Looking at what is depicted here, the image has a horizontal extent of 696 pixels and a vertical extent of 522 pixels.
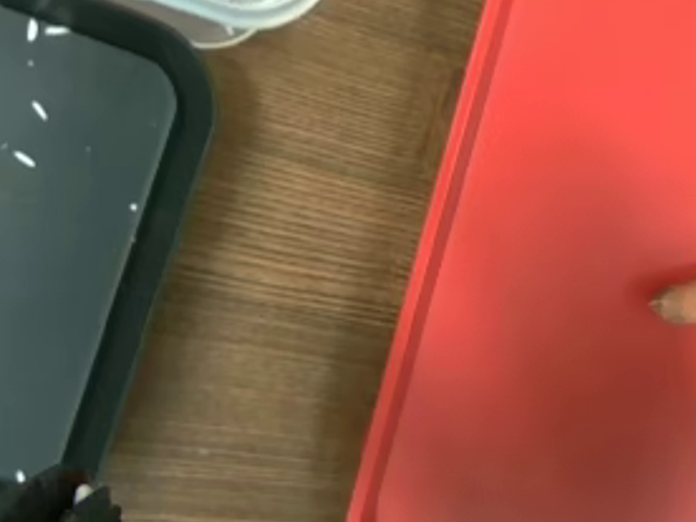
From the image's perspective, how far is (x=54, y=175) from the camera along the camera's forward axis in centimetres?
27.6

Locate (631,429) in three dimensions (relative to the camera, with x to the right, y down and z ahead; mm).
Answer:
(124, 74, 344)

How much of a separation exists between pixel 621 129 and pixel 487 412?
0.413ft

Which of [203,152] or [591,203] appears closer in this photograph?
[203,152]

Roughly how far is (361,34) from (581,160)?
0.099m

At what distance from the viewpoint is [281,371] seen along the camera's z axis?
0.308 meters

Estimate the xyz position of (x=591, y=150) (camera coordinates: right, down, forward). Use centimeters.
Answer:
(9.7, -4.4, 31.4)

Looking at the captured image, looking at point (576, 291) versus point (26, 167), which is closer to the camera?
point (26, 167)

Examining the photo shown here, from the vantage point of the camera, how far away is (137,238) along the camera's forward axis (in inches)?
11.23

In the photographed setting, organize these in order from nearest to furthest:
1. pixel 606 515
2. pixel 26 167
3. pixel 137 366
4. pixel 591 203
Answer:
1. pixel 26 167
2. pixel 137 366
3. pixel 591 203
4. pixel 606 515

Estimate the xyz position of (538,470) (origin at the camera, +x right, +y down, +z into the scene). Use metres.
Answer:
(0.080, 0.088, 0.338)

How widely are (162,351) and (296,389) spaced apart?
4.9 centimetres

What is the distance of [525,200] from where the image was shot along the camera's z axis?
312 mm

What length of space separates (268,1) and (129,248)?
9.2 cm

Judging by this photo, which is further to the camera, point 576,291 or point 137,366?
point 576,291

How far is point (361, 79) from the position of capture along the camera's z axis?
11.49 inches

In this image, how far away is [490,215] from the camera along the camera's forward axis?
0.310 m

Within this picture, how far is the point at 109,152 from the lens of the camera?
0.911ft

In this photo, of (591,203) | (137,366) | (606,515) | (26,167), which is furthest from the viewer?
(606,515)

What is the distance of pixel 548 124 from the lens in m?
0.307

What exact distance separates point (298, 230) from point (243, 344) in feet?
0.146

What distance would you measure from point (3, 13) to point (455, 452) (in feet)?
0.716

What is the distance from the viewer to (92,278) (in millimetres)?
285
